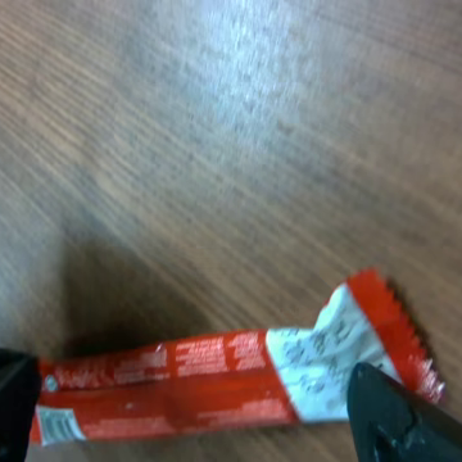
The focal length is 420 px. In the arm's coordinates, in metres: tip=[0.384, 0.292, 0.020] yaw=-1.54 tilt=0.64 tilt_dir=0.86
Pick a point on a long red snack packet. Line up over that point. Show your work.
Long red snack packet: pixel (238, 379)
Going straight down, the gripper lands at: (232, 355)
Offset right in the picture ≈ 0.002 m
Offset up in the picture ≈ -0.006 m
Picture right, in the arm's axes = (cos(yaw), sin(yaw)) = (cos(-1.54), sin(-1.54)) = (0.031, -1.000)
Picture up, in the arm's axes = (-sin(yaw), cos(yaw)) = (1.000, 0.031)
Move = offset right × picture right + offset up × picture up = 0.002 × (0.031, -1.000) + (-0.006) × (1.000, 0.031) = (-0.006, -0.002) m
Target = tip + move = (0.384, 0.292) + (-0.006, -0.002) = (0.378, 0.290) m
Distance to move = √((-0.006)² + (-0.002)²) = 0.006 m
Already lined up (within 0.02 m)? 0.006 < 0.02, so yes
